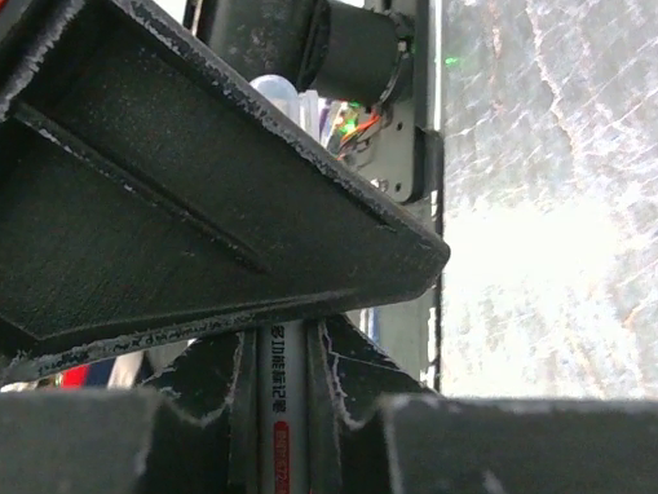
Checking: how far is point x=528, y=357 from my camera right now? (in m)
~0.264 m

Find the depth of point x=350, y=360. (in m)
~0.090 m

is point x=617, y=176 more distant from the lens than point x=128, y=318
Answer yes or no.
yes

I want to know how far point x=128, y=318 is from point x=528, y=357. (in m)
~0.212 m

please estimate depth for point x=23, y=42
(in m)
~0.072 m

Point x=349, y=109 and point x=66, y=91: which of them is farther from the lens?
point x=349, y=109

